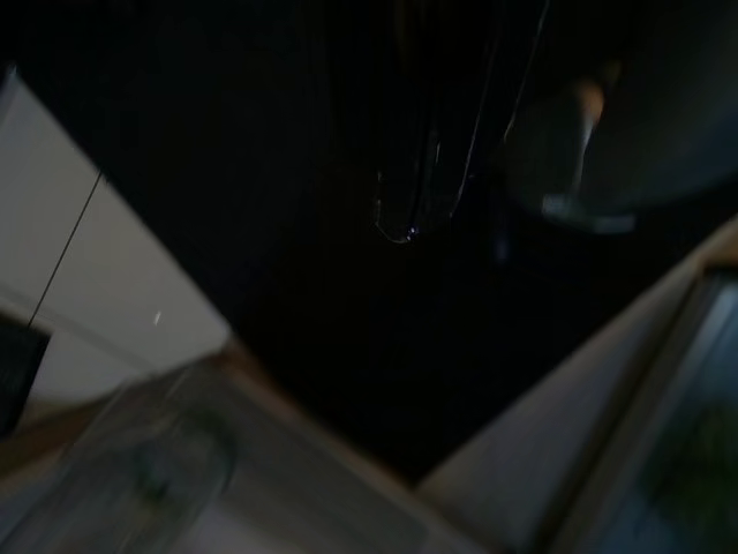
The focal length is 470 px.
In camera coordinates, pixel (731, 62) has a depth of 12.8 cm.
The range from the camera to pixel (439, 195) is 8.5 cm.
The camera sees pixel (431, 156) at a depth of 7.3 cm.
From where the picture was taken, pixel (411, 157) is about 7.3 cm away.
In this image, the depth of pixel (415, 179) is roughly 7.9 cm.
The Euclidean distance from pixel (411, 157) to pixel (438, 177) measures 0.8 cm.
